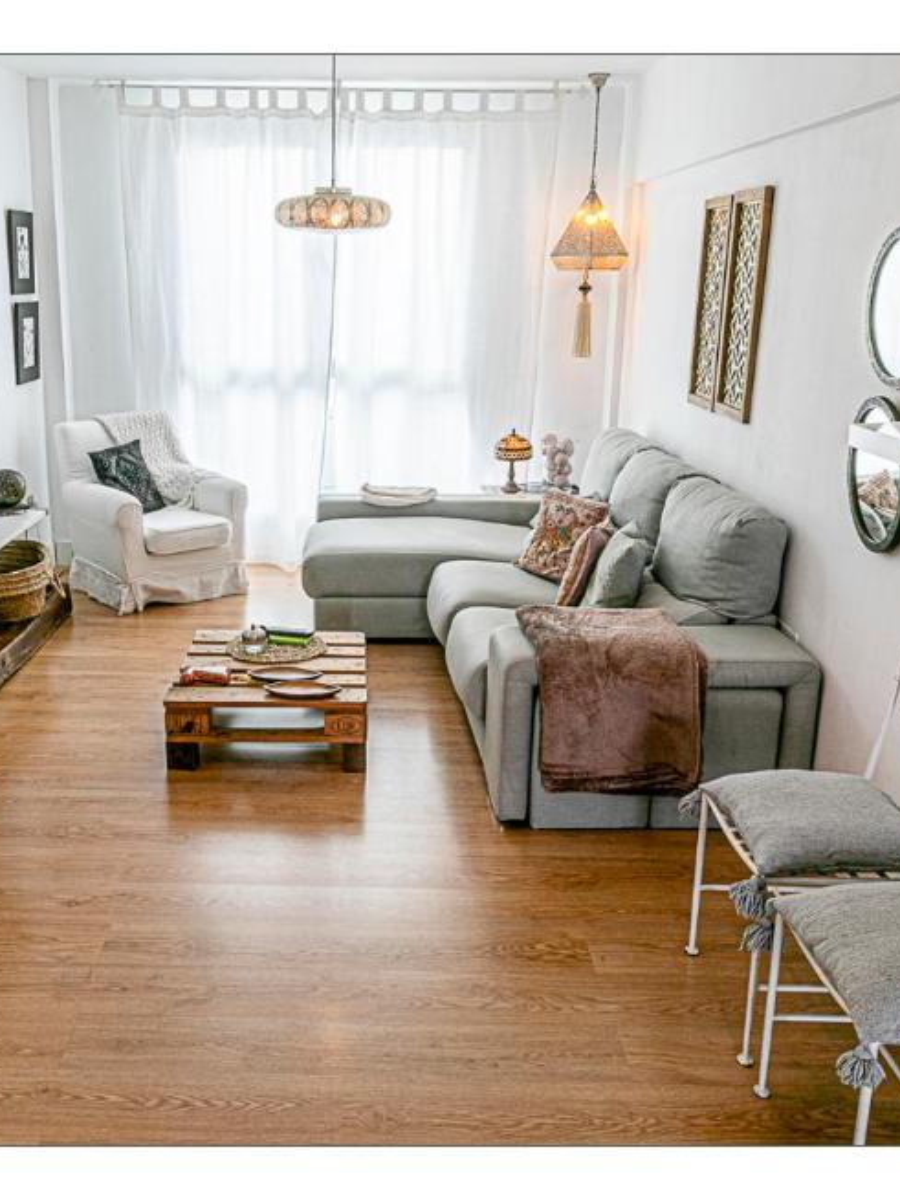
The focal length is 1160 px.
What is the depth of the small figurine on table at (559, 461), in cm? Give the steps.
Opposite edges: (558, 434), (558, 489)
Physical span ≈ 27.5 cm
Span in the image = 489 − 434 = 55 px
Distance from the camera = focal length × physical span ÷ span in the image = 1160 × 27.5 ÷ 55 = 580.0 cm
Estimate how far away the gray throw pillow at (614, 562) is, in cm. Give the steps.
Opposite edges: (629, 525), (597, 607)
Physical span ≈ 29.3 cm
Span in the image = √((629 − 597)² + (607 − 525)²) = 88 px
Distance from the camera = focal length × physical span ÷ span in the image = 1160 × 29.3 ÷ 88 = 386.2 cm
